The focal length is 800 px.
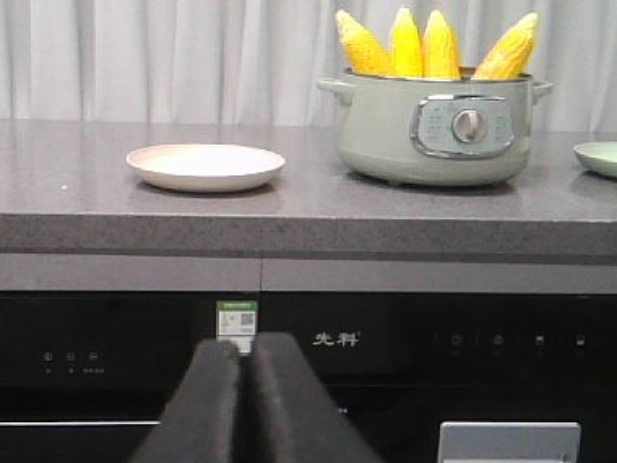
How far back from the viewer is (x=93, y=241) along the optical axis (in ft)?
2.707

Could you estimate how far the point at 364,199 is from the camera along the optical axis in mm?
932

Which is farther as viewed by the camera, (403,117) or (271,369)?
(403,117)

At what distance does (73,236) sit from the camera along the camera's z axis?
0.821 metres

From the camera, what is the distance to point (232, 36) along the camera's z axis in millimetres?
1413

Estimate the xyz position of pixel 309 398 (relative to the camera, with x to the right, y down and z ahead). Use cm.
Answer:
(0.0, 2.0, 9.8)

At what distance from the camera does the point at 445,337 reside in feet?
3.007

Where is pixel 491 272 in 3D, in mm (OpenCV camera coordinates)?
(197, 43, 896)

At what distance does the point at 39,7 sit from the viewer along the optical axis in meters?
1.340

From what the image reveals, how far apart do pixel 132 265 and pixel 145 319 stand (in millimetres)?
63

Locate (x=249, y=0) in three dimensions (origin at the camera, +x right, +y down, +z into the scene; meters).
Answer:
(-0.101, -0.398, 1.369)

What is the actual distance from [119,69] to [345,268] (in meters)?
0.711

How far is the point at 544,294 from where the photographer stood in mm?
917

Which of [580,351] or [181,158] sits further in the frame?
[181,158]

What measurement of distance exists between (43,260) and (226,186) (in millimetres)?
216

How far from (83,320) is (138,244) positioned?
0.107 m

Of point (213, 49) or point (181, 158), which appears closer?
point (181, 158)

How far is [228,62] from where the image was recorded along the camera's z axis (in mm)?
1428

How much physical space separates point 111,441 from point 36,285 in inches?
7.50

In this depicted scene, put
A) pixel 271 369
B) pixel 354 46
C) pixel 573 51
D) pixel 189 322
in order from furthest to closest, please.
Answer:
1. pixel 573 51
2. pixel 354 46
3. pixel 189 322
4. pixel 271 369

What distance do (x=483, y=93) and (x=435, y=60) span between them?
7.03 inches

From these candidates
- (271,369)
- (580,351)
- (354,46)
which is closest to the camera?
(271,369)

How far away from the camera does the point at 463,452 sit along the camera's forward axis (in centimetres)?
96.1
